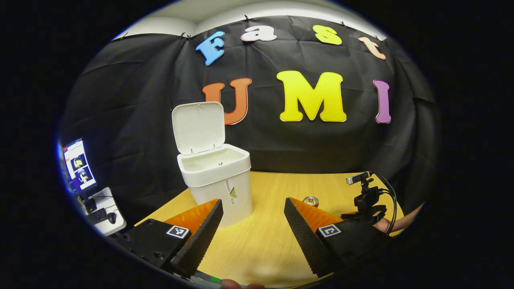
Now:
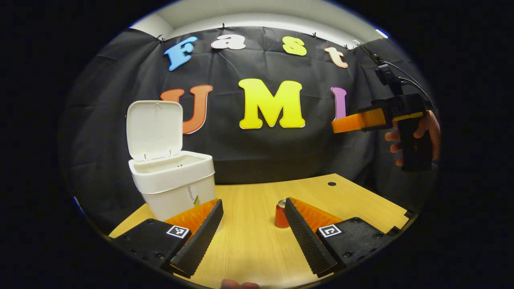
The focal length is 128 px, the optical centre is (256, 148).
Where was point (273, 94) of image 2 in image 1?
[313, 87]
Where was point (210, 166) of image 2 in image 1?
[247, 163]
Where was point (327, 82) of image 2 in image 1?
[368, 74]
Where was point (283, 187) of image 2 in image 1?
[317, 180]
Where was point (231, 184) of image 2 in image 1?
[271, 172]
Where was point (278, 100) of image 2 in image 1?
[318, 93]
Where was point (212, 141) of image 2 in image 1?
[254, 131]
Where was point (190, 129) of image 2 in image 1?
[233, 120]
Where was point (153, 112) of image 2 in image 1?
[196, 113]
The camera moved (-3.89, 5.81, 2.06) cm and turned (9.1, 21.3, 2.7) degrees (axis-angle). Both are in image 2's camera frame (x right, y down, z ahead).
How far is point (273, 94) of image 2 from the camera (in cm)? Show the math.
Same point in image 1: (313, 87)
Lens distortion: too large to triangulate
Depth by eye ≈ 63.8 cm
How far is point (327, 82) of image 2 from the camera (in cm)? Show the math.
Same point in image 1: (368, 74)
Lens distortion: too large to triangulate
Depth by eye ≈ 63.5 cm
